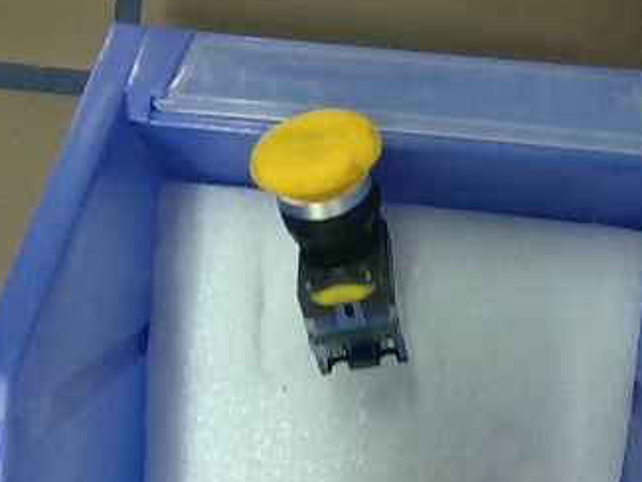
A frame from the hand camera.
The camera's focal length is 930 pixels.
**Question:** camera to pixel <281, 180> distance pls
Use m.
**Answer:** 0.246

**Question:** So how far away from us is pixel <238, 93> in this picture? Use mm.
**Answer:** 277

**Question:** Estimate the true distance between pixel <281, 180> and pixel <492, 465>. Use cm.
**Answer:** 14.8

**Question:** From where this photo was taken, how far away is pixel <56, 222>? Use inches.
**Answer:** 9.8

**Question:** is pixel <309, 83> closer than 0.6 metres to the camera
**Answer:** Yes

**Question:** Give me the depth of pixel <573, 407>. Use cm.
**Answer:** 32.5

